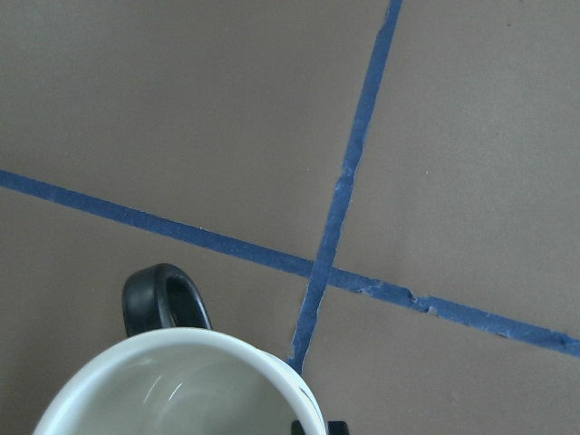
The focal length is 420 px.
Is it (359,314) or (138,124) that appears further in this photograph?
(138,124)

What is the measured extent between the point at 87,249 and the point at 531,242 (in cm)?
24.8

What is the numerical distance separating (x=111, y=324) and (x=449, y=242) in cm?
19.1

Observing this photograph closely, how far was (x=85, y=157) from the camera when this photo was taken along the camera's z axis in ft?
0.850

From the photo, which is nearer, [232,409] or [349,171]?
[232,409]

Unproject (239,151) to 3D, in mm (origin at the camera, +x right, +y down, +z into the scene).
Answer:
(-30, -41, 253)

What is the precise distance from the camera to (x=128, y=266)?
0.239 m

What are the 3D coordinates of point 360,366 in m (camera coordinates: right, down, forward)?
(0.036, 0.076, 0.216)

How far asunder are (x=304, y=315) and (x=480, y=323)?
0.091m

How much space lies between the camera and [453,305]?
0.722 ft

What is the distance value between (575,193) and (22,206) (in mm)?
320

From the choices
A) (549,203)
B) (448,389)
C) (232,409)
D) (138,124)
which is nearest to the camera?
(232,409)

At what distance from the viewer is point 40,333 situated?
0.763 feet

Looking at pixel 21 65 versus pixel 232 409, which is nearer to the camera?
pixel 232 409

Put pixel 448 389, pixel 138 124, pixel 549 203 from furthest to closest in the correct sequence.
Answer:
pixel 138 124 > pixel 549 203 > pixel 448 389

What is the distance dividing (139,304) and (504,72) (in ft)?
0.795

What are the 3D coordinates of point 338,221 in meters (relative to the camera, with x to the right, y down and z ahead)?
(0.027, 0.001, 0.237)

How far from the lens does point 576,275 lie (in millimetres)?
220

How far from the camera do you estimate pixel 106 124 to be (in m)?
0.264

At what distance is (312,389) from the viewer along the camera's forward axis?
215mm

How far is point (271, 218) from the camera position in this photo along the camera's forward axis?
240 millimetres

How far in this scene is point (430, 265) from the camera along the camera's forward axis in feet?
0.743

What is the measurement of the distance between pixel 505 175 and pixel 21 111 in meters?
0.301
